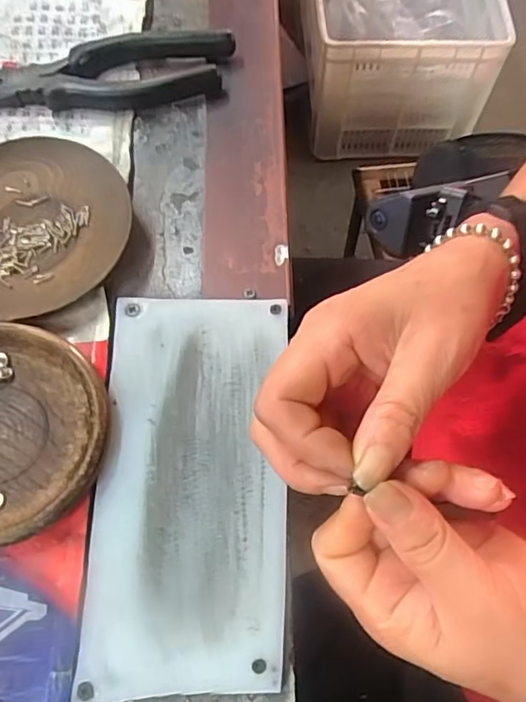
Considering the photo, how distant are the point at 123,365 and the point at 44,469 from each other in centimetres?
6.6

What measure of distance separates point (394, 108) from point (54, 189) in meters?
0.934

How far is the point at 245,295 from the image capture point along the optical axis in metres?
0.308

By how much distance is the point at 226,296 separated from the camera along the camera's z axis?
311 millimetres

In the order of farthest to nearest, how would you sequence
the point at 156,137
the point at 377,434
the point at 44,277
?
the point at 156,137, the point at 44,277, the point at 377,434

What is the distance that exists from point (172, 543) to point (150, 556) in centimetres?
1.2

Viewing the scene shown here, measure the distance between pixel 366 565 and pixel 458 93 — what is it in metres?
1.093

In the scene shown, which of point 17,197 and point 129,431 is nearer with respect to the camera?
point 129,431

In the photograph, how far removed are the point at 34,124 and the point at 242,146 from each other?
13.3cm

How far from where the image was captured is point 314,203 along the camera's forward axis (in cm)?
113.6

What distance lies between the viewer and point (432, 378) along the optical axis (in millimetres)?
196

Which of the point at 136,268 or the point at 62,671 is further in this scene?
the point at 136,268

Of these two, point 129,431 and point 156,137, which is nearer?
point 129,431

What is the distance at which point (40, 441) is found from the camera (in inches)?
10.66

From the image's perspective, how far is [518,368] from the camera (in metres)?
0.381

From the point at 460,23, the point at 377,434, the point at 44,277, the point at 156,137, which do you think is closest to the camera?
the point at 377,434

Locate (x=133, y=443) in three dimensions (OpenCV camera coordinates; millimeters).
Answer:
(-65, 48, 267)

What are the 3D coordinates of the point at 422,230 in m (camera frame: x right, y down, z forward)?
(0.087, -0.063, 0.292)

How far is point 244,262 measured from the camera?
31.9 cm

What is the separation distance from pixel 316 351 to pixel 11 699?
20.5 cm

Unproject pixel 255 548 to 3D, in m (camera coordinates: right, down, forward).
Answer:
(-0.003, 0.096, 0.245)

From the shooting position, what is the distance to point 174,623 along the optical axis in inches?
9.06

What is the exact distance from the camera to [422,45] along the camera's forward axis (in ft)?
3.209
